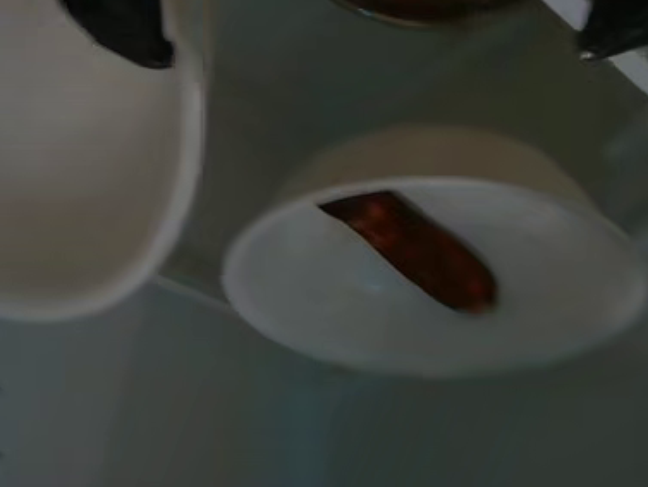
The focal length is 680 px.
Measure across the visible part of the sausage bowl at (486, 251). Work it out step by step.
Physical size ≈ 13.7 cm
Edges: (229, 251), (635, 251)
Apparent size = 635 - 229 = 406 px
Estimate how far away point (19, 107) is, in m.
0.209
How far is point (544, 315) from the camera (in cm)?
28.5
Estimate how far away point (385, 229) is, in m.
0.271
